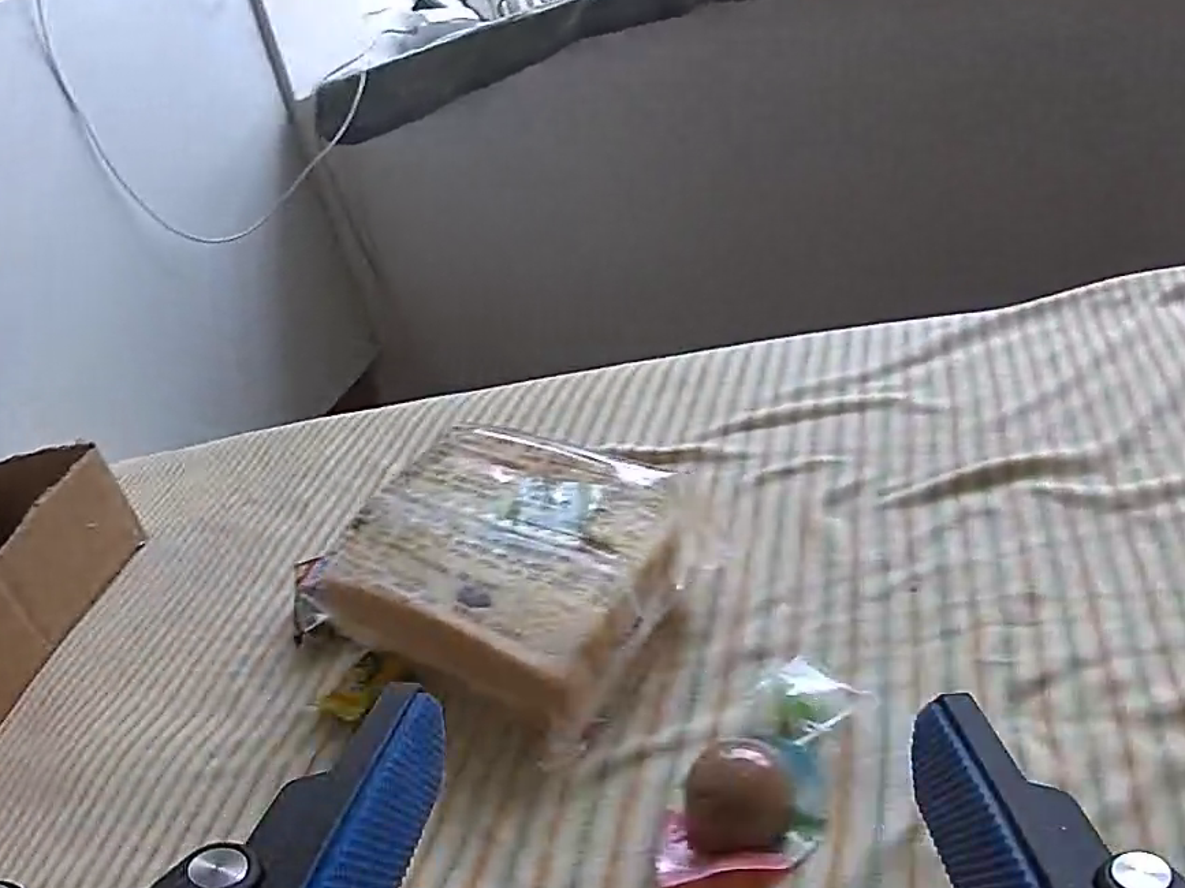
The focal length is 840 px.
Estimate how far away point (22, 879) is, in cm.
21.3
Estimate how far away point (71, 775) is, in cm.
25.6
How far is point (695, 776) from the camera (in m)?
0.191
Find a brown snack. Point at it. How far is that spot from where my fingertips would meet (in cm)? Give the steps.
Where the fingertips would meet: pixel (676, 717), depth ≈ 12.9 cm
Brown snack: pixel (737, 790), depth ≈ 18.5 cm
Ahead = object depth - fingertip depth = 18.5 - 12.9 = 5.6 cm
Right of the fingertips ≈ 1.5 cm
Down from the fingertips ≈ 3.4 cm
Distance = √(ahead² + right² + down²) = √(5.6² + 1.5² + 3.4²) = 6.7 cm
